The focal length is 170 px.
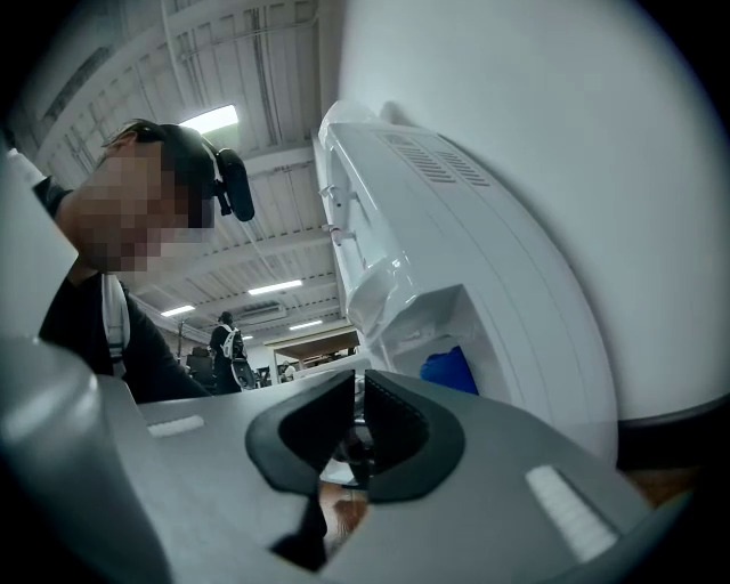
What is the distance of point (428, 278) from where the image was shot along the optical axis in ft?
0.410

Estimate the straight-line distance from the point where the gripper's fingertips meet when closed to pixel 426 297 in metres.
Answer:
0.073

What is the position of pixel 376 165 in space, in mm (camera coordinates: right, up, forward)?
(14, 158, 195)

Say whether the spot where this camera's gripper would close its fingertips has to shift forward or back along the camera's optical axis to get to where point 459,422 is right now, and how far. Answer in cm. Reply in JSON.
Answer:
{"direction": "back", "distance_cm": 5.5}

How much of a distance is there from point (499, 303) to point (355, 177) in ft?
0.674

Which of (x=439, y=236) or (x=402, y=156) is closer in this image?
(x=439, y=236)

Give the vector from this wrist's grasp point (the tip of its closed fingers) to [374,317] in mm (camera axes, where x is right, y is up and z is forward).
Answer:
(18, 14, 120)

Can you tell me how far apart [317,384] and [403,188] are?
0.198m

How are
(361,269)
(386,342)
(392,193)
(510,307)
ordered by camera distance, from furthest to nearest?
1. (361,269)
2. (386,342)
3. (392,193)
4. (510,307)

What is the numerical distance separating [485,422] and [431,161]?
30.6 centimetres

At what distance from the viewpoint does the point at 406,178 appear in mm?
187

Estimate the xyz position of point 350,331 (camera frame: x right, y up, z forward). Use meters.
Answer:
(-0.126, -0.349, 1.374)

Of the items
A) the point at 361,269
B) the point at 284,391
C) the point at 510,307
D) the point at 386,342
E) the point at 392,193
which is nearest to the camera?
the point at 284,391

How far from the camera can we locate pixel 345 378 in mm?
90

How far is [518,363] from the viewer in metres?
0.097

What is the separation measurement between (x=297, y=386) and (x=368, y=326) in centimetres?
19.6

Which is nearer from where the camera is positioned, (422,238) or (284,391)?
(284,391)

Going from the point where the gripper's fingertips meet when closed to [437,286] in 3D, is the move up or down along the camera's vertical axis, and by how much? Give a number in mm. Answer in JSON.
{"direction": "up", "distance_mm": 54}

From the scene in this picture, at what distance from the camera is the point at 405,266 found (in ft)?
0.430

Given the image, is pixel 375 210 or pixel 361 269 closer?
pixel 375 210

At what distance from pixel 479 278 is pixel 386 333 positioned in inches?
5.56

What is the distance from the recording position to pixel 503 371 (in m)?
0.095

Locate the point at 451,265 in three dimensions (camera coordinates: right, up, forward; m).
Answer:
(0.069, 0.019, 0.132)

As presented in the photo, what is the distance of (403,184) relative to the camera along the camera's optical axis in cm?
18.0

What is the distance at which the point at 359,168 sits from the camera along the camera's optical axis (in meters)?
0.190

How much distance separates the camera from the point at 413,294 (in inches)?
4.93

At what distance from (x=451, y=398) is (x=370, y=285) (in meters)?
0.132
